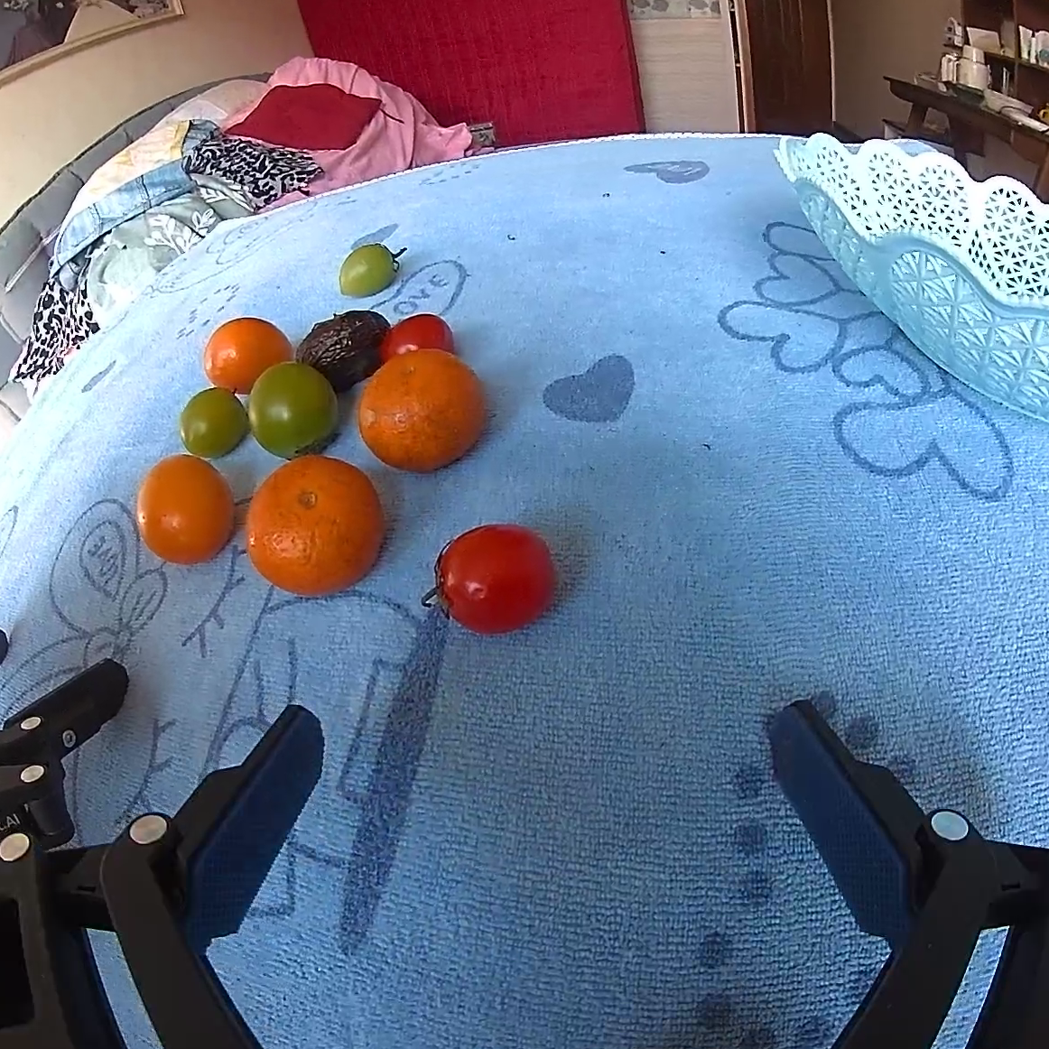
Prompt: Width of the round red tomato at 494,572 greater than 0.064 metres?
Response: nope

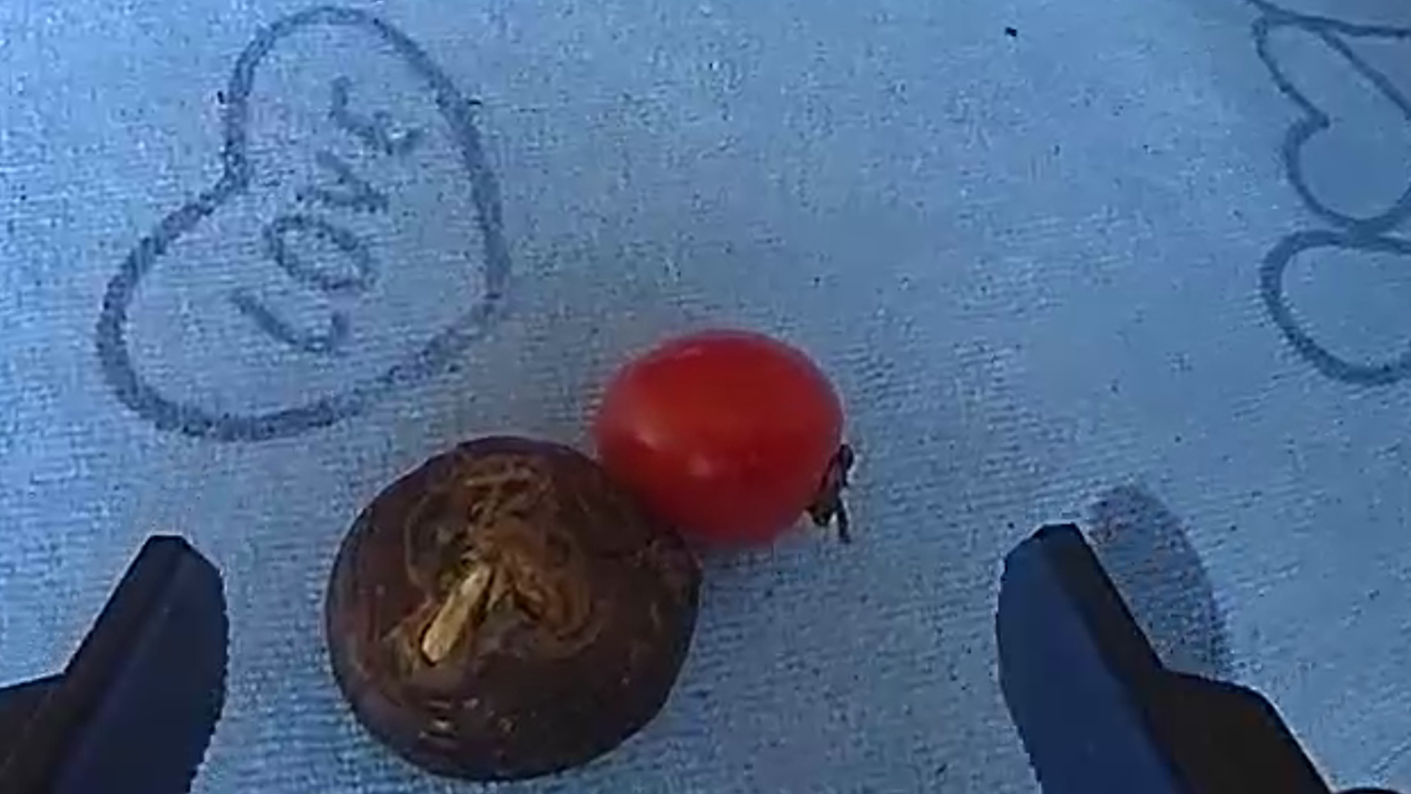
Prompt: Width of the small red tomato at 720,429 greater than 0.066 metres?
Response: nope

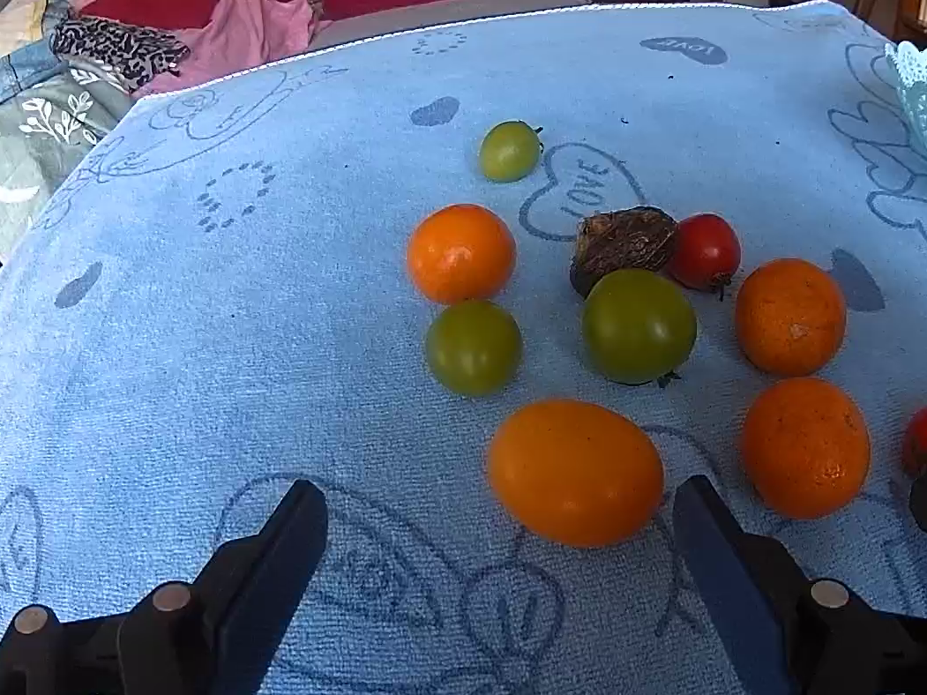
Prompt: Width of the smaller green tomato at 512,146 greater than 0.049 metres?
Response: nope

